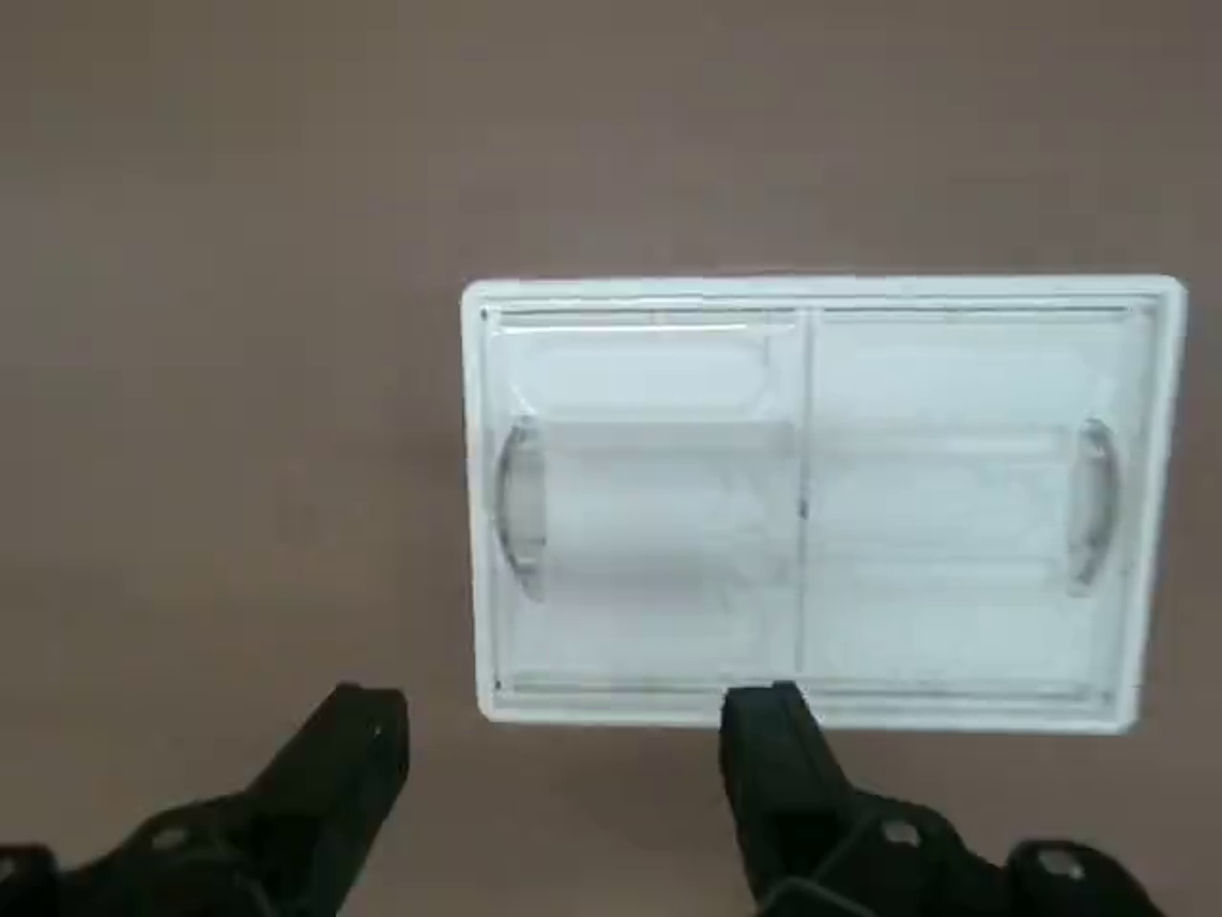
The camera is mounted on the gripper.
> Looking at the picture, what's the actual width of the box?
0.281 metres
